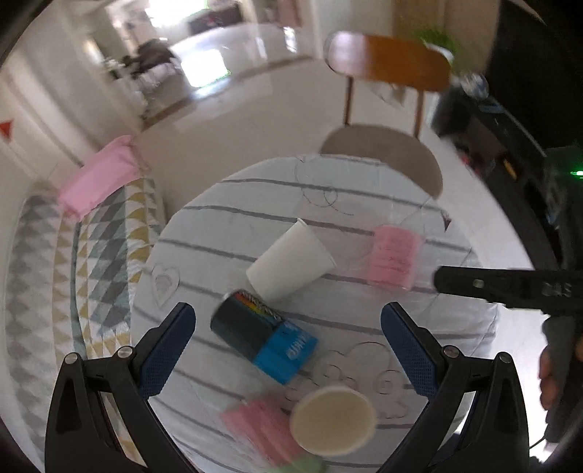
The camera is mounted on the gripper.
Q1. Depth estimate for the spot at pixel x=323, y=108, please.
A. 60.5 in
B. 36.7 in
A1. A

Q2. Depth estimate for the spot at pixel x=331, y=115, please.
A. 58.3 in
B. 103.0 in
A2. A

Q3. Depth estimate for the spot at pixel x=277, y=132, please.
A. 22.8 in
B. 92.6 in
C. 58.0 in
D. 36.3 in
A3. C

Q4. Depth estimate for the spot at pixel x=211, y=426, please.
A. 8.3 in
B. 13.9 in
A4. A

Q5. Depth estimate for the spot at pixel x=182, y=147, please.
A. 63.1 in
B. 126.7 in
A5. A

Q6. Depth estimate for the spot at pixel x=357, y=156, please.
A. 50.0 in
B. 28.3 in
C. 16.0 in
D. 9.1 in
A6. B

